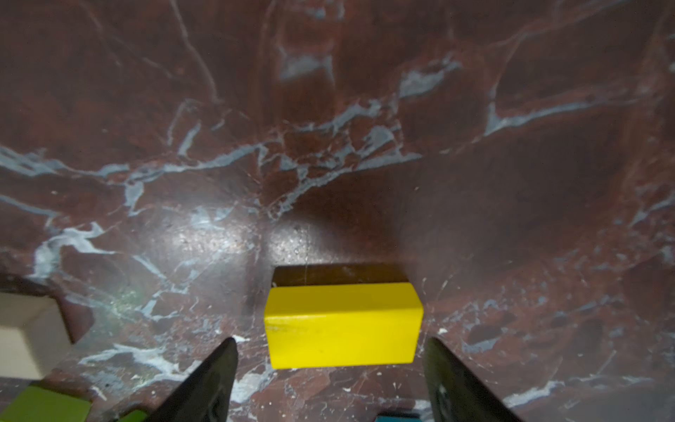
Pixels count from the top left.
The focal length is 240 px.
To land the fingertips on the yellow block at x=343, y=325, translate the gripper 4mm to the right, 10mm up and 1mm forward.
